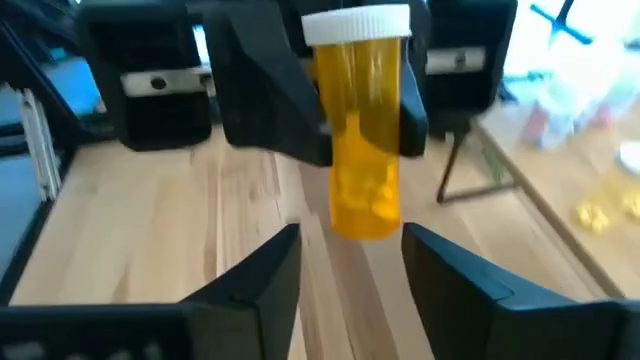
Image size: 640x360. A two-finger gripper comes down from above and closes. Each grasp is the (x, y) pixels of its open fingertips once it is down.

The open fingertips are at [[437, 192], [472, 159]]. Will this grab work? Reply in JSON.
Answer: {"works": false, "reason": "slips"}

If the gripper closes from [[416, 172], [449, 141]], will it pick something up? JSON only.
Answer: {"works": false, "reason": "slips"}

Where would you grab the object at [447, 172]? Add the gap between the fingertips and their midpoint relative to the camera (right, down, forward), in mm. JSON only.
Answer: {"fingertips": [[436, 163], [461, 169]], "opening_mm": 31, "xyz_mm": [156, -17, 415]}

